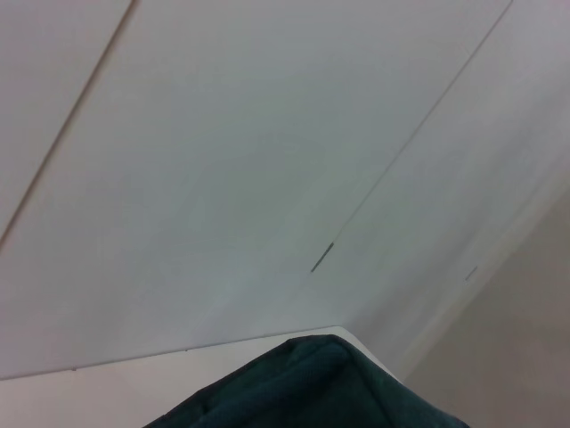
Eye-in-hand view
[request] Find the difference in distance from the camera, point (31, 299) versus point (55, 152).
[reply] Around 6.0 centimeters.
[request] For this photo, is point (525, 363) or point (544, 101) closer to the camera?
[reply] Point (544, 101).
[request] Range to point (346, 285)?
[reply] Around 73.9 centimeters.
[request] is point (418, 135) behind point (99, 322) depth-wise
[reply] Yes.
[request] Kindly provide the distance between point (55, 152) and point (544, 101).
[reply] Around 73.1 centimeters.
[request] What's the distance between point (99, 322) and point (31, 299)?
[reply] Around 7.4 centimeters.
